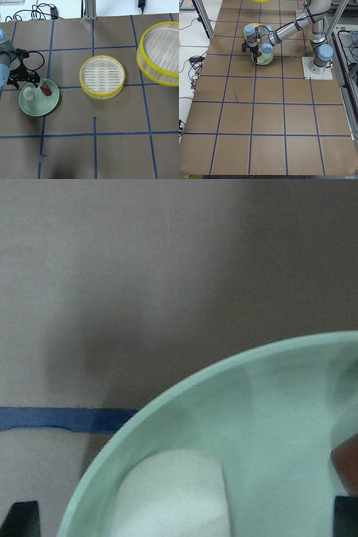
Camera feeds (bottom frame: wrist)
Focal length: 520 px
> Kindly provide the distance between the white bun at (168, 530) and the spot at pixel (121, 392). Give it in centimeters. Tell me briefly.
Around 5.3cm, point to point.
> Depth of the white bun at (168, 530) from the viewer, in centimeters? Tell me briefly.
About 16.0cm from the camera.
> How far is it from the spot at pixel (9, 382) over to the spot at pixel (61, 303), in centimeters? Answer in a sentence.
They're about 3.6cm apart.
